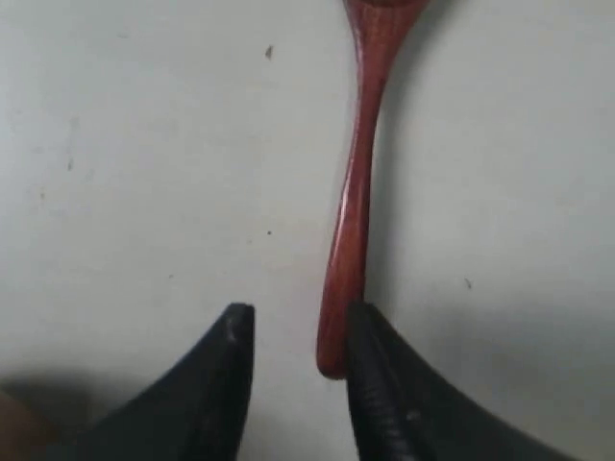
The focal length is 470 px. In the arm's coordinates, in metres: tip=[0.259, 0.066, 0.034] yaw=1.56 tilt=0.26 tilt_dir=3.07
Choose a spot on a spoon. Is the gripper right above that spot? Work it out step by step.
Spoon: at (381, 23)
Where the gripper would land: (300, 287)
Error right in the picture ~ 0.024 m
Error up in the picture ~ 0.090 m
Picture right, in the arm's axes = (cos(yaw), sin(yaw)) = (cos(1.56), sin(1.56)) = (0.011, 1.000)
Picture up, in the arm's axes = (-sin(yaw), cos(yaw)) = (-1.000, 0.011)
Move = error right * picture right + error up * picture up = 0.024 * (0.011, 1.000) + 0.090 * (-1.000, 0.011) = (-0.090, 0.025) m
New position = tip + move = (0.259, 0.066) + (-0.090, 0.025) = (0.169, 0.091) m
Length of the move = sqrt((-0.090)**2 + 0.025**2) = 0.093 m
Lined up (within 0.02 m)? 0.093 >= 0.02, so no
